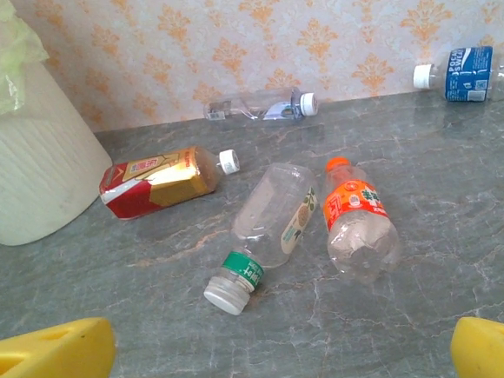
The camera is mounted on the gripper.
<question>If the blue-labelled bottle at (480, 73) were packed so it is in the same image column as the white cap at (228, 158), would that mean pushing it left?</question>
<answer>Yes.</answer>
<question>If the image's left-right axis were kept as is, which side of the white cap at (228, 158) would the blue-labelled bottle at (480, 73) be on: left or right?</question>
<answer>Right.</answer>
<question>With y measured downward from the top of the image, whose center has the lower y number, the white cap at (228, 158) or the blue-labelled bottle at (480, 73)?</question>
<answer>The blue-labelled bottle.</answer>
